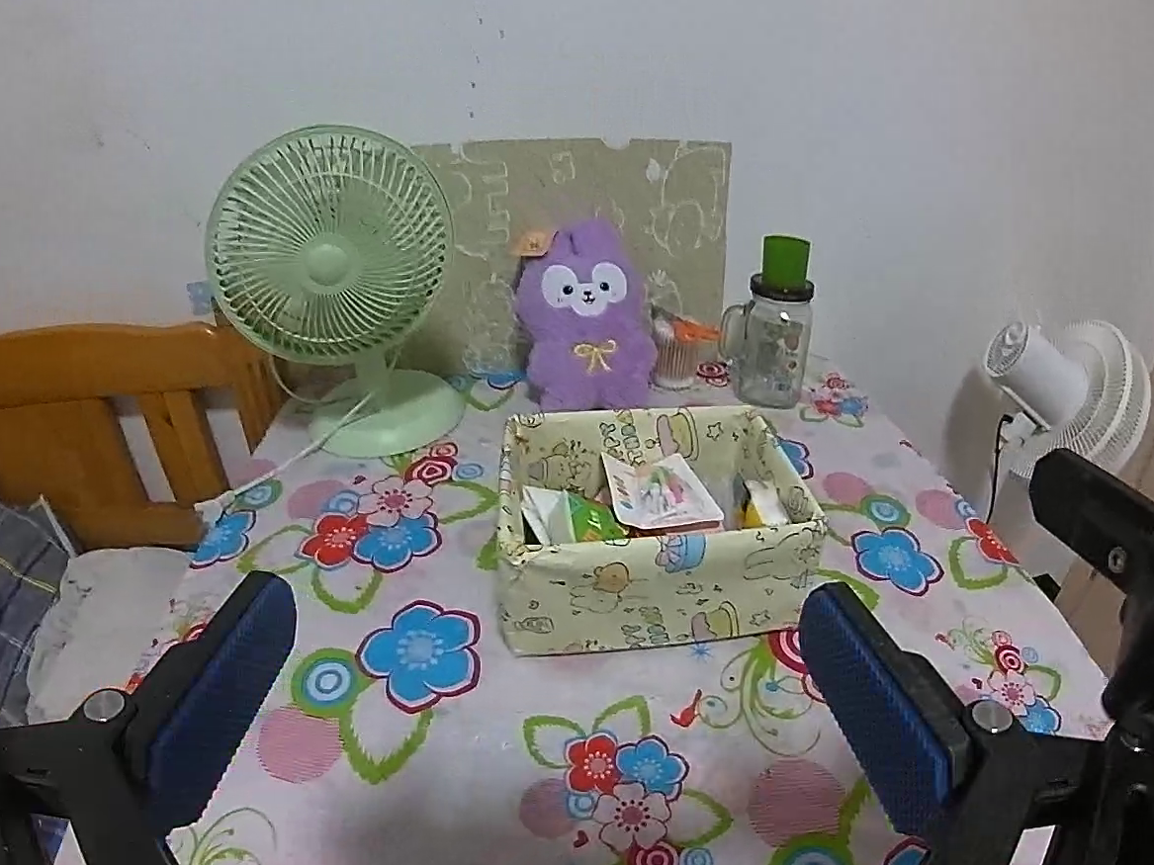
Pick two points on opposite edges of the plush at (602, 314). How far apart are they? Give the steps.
True span ~ 14.2 cm
Edge pixels: (522, 328), (649, 307)
Span in the image = sqrt((649 - 522)**2 + (328 - 307)**2) = 129 px
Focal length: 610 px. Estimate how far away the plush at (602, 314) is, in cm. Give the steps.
Depth = focal length * true span / span in the image = 610 * 14.2 / 129 = 67.1 cm
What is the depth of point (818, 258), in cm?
73.1
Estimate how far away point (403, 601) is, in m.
0.426
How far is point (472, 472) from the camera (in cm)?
57.7
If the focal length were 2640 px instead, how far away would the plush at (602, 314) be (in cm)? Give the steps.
Depth = focal length * true span / span in the image = 2640 * 14.2 / 129 = 290.6 cm
